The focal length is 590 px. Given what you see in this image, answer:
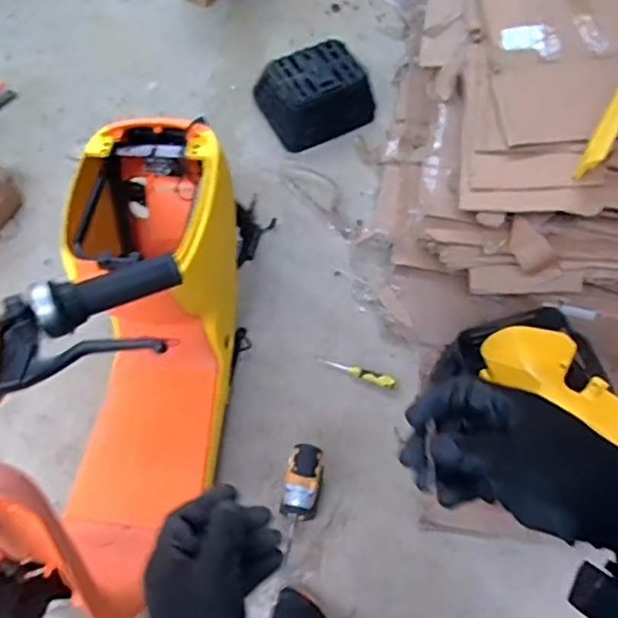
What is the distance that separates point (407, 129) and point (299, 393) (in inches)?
35.42

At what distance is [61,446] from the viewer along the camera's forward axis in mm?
1349

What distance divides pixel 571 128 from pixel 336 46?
71.5 cm

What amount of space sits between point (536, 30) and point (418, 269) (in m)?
0.642

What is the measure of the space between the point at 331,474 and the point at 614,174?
0.885 m

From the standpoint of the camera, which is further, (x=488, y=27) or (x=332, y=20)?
(x=332, y=20)

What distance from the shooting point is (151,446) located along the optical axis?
1.206m

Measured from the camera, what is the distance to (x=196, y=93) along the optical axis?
1809 mm

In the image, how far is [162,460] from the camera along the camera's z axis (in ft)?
3.963

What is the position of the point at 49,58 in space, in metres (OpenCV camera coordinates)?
(-0.818, -0.790, 1.857)

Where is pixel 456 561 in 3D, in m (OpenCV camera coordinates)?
(0.299, 0.513, 1.198)

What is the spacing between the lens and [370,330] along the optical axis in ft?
4.862

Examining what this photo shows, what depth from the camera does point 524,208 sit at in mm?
1273

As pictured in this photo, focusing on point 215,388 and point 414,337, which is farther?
point 414,337

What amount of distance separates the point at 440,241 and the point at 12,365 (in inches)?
41.27

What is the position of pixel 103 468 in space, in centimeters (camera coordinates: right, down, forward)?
(-40.8, 31.7, 117.2)

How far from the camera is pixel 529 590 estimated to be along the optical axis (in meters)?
1.139

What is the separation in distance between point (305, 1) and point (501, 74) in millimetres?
867

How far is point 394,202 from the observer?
165.7 centimetres

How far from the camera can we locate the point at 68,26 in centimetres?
198.7

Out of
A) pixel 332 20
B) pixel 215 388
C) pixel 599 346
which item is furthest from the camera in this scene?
pixel 332 20

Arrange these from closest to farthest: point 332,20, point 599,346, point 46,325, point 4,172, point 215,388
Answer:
1. point 46,325
2. point 215,388
3. point 599,346
4. point 4,172
5. point 332,20
